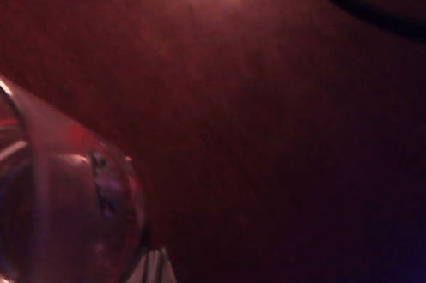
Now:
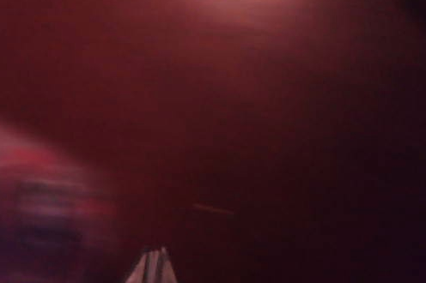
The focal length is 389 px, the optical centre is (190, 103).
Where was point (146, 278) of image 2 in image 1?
on the gripper
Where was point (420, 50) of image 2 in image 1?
[312, 9]
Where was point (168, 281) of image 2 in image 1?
on the gripper
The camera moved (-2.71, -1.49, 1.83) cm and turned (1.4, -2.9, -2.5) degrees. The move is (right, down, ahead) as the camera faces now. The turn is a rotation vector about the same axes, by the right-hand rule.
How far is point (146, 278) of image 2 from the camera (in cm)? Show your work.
Match in image 1: it moves with the camera, so can't triangulate
Depth ≈ 8.4 cm
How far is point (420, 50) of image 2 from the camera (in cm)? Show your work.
Match in image 1: (312, 9)
Lens distortion: small
Without the rotation = (312, 9) rotated by (-1.4, 2.9, 2.5) degrees = (337, 23)
Parallax in x = 337 - 420 = -83 px
Pixels from centre = 337 - 190 = 147 px
Depth = (focal length * move right - pixels from centre * move ahead) / parallax = (389 * (-2.71) - 147 * 1.83) / (-83) = (-1054.19 - 269.01) / (-83) = -1323.2 / (-83) = 15.9 cm
